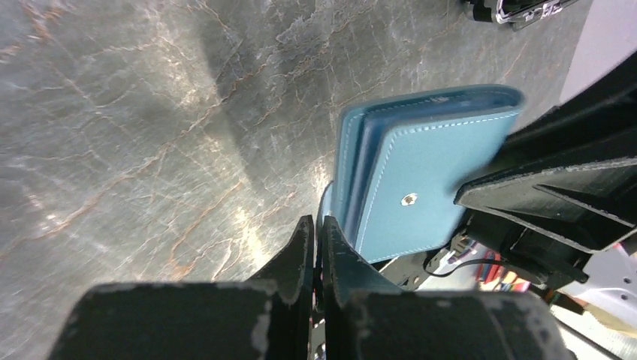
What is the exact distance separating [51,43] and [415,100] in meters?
0.14

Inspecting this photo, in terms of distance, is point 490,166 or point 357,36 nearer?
point 490,166

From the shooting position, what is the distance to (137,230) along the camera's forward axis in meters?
0.17

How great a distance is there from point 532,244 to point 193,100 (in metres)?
0.41

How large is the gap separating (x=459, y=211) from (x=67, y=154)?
0.20m

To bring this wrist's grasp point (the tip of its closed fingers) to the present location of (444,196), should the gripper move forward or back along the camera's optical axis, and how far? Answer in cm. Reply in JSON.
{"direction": "forward", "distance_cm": 2.2}

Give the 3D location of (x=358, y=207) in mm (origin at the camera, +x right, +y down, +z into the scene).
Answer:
(17, 13, 159)

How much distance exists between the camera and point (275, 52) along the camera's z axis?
0.18 meters

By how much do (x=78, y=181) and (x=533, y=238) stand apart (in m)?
0.45

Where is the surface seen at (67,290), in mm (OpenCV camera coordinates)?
(-130, 55, 163)

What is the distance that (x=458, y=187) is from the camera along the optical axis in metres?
0.17

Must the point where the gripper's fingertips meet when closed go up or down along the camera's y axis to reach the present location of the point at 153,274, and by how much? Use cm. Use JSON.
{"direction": "down", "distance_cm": 3.7}

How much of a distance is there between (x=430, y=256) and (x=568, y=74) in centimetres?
38.9

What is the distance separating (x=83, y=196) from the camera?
5.89 inches

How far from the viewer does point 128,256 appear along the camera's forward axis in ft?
0.58

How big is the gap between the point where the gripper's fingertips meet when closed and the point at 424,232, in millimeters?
74

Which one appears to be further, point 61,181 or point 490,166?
point 490,166

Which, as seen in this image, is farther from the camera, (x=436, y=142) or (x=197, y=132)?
(x=197, y=132)

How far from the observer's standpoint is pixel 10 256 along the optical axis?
0.14 meters

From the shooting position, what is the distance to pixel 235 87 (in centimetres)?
17.5

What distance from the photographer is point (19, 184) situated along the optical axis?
13.2cm

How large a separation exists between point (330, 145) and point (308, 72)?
60 mm

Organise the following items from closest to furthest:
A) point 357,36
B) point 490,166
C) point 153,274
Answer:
point 490,166 < point 153,274 < point 357,36

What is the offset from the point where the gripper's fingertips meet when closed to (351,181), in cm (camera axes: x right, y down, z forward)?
(1.5, -1.8, 0.1)

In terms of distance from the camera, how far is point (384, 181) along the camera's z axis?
14.5 centimetres

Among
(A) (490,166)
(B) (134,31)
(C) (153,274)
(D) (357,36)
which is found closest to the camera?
(B) (134,31)

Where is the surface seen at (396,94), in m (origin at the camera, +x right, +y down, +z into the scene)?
(0.059, -0.071, 0.265)
